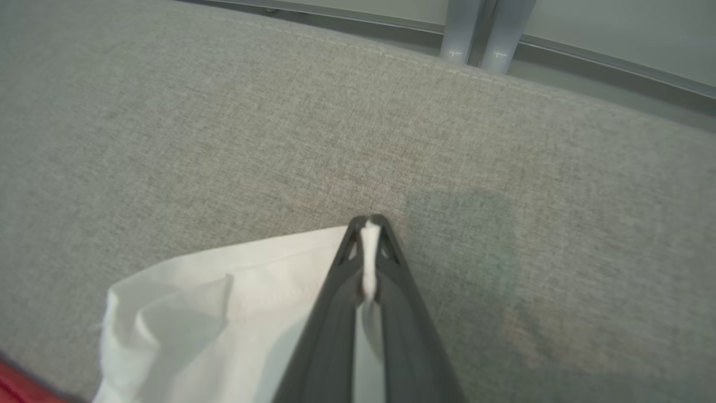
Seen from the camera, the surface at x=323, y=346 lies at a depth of 5.8 cm.
